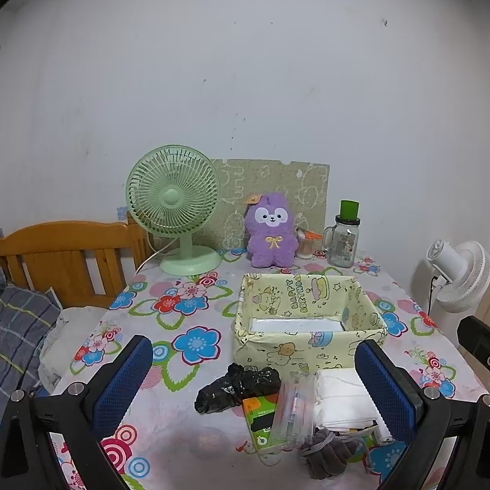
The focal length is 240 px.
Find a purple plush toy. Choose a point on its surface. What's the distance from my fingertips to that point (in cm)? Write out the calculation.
Where the fingertips would meet: at (252, 331), depth ≈ 13.1 cm
Purple plush toy: at (270, 229), depth ≈ 65.1 cm
Forward = object depth − fingertip depth = 65.1 − 13.1 = 52.0 cm
Right of the fingertips ≈ 4.8 cm
Down from the fingertips ≈ -13.8 cm
Distance = √(forward² + right² + down²) = √(52.0² + 4.8² + (-13.8)²) = 54.0 cm
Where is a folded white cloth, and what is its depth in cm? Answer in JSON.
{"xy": [343, 395], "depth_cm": 24.3}
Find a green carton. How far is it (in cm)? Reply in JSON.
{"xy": [257, 415], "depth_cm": 24.6}
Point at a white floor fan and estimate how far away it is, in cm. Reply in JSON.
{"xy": [460, 276], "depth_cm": 64.0}
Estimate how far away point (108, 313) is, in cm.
44.9
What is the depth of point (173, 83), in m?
0.555
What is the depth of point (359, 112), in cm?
61.2
